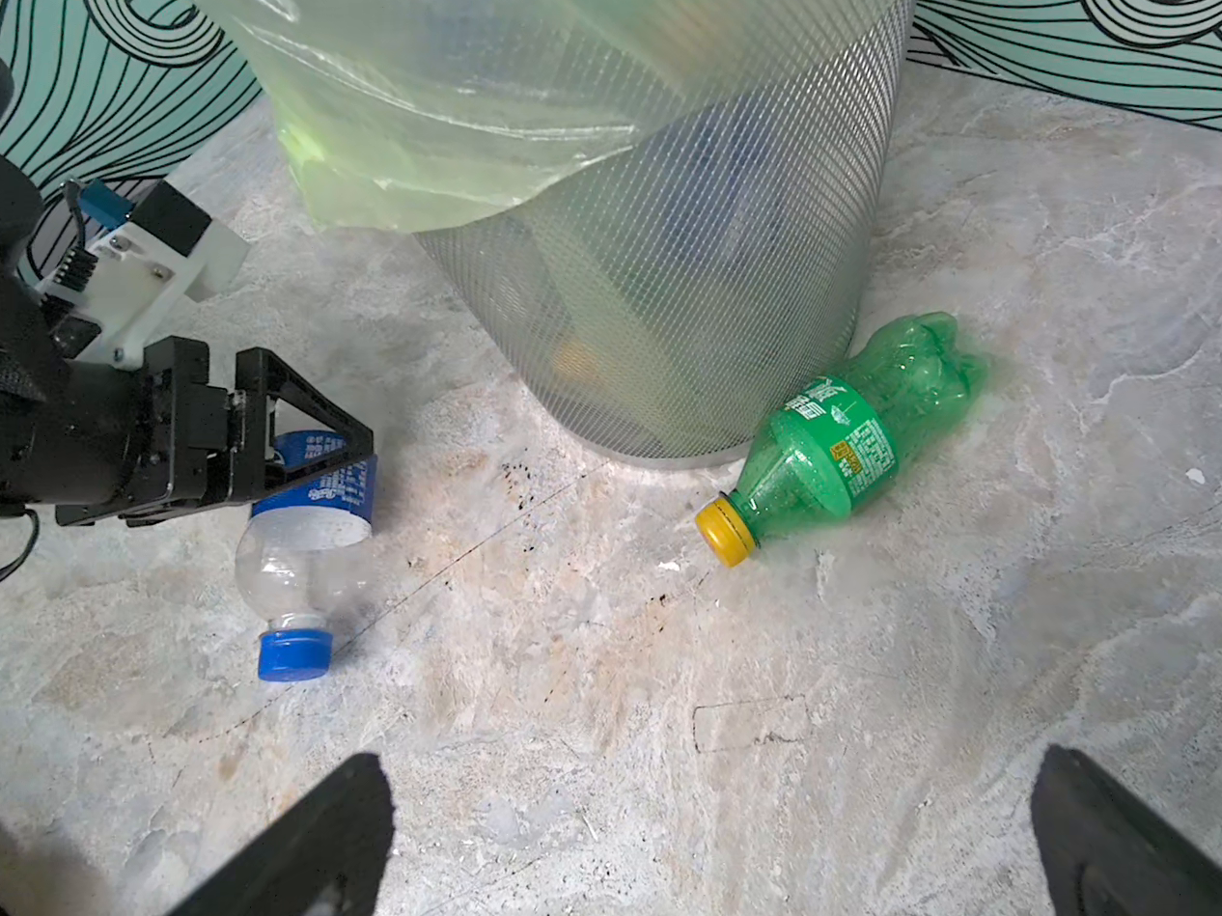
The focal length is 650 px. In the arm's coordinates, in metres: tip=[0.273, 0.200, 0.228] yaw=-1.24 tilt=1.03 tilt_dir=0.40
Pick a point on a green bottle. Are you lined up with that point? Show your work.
Green bottle: at (850, 438)
Spot straight below the gripper: (763, 828)
Offset right in the picture: about 0.050 m
Offset up in the picture: about 0.143 m
Picture right, in the arm's axes = (cos(yaw), sin(yaw)) = (cos(-1.24), sin(-1.24)) = (0.325, -0.946)
Picture up, in the arm's axes = (-sin(yaw), cos(yaw)) = (0.946, 0.325)
Move = offset right * picture right + offset up * picture up = 0.050 * (0.325, -0.946) + 0.143 * (0.946, 0.325) = (0.152, -0.001) m
Goal = tip + move = (0.273, 0.200) + (0.152, -0.001) = (0.425, 0.199) m
Length of the move = sqrt(0.152^2 + (-0.001)^2) = 0.152 m
Lined up (within 0.02 m)? 0.152 >= 0.02, so no
